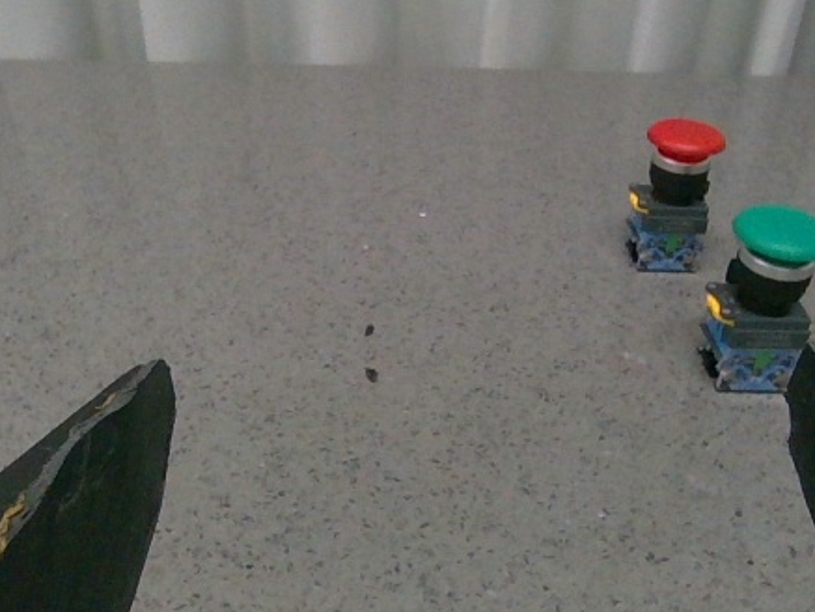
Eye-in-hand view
> which closer to fingertip, the green-capped button at x=780, y=234 or the red-capped button at x=685, y=140
A. the green-capped button
B. the red-capped button
A. the green-capped button
